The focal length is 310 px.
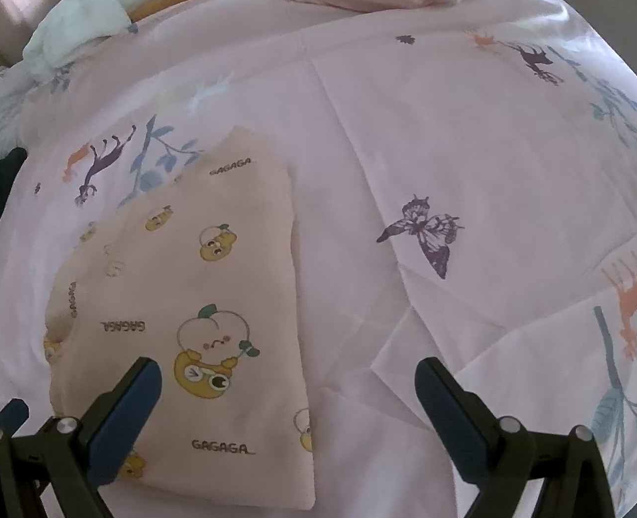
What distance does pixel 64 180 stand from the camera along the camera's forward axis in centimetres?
29.9

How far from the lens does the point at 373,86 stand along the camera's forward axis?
0.831 ft

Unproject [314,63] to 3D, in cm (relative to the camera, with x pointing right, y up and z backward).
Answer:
(0.1, 21.8, -28.9)

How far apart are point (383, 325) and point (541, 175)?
0.176 metres

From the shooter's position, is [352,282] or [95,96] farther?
[95,96]

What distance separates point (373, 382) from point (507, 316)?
0.087 metres

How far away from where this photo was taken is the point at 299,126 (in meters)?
0.238

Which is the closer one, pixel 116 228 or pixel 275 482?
pixel 275 482

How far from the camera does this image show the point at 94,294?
15.4 cm

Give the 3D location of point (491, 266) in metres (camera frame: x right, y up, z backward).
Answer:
(0.105, -0.003, -0.163)

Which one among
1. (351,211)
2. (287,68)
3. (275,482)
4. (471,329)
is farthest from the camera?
(287,68)

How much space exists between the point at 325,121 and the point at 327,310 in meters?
0.160

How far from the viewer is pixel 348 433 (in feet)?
0.434

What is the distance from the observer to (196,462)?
13.0 centimetres

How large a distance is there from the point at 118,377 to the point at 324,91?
0.284 m

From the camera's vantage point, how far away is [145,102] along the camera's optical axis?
13.17 inches

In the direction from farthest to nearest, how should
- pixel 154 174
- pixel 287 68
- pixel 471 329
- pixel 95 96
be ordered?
1. pixel 95 96
2. pixel 287 68
3. pixel 154 174
4. pixel 471 329

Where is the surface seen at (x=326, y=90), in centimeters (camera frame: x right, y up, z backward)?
(1.1, 16.1, -26.0)

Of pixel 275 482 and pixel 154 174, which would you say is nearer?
pixel 275 482

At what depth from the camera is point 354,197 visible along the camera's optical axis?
0.197 m

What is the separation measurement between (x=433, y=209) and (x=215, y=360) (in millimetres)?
158

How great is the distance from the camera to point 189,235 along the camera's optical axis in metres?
0.175

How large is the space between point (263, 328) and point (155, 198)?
152 mm
